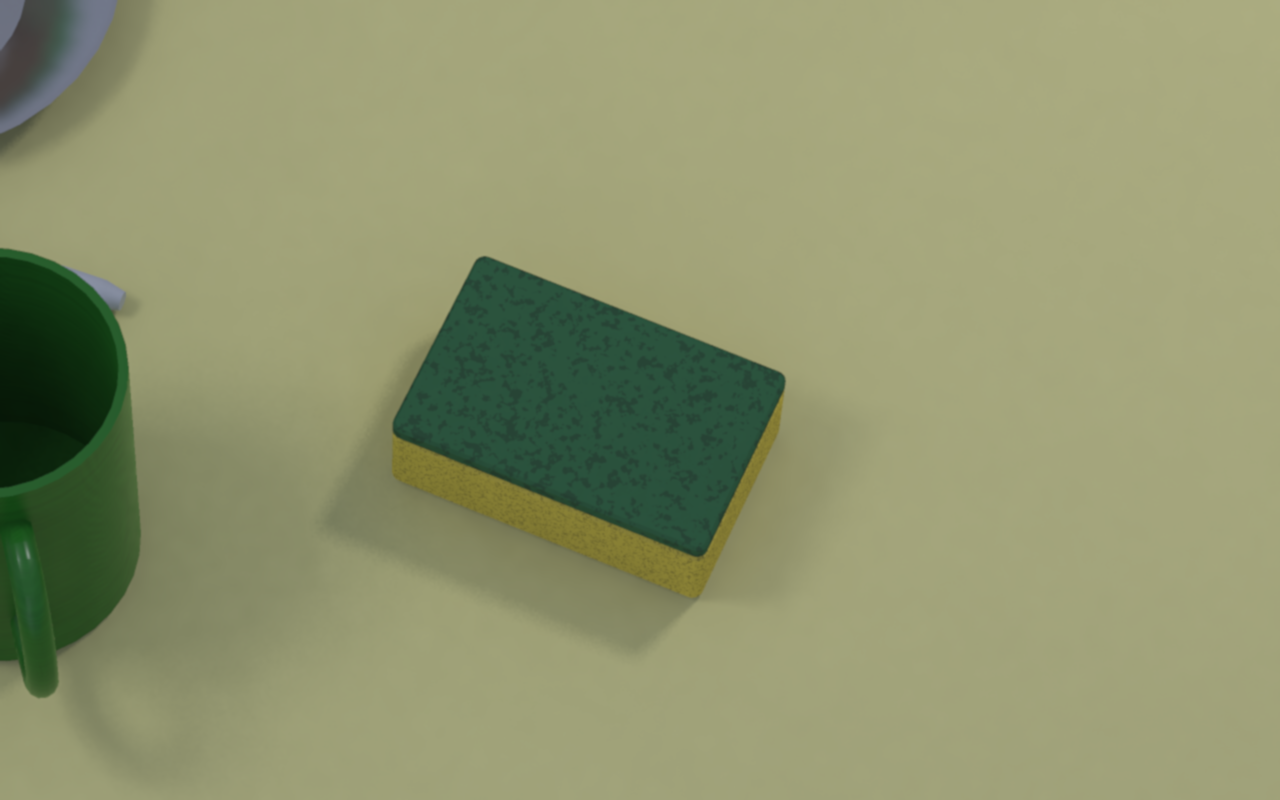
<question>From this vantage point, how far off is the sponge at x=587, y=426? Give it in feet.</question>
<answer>6 feet</answer>
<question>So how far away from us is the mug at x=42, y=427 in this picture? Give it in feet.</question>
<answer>6 feet</answer>
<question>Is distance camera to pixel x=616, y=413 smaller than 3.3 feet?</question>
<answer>no</answer>
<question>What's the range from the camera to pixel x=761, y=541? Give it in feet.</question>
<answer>6 feet</answer>
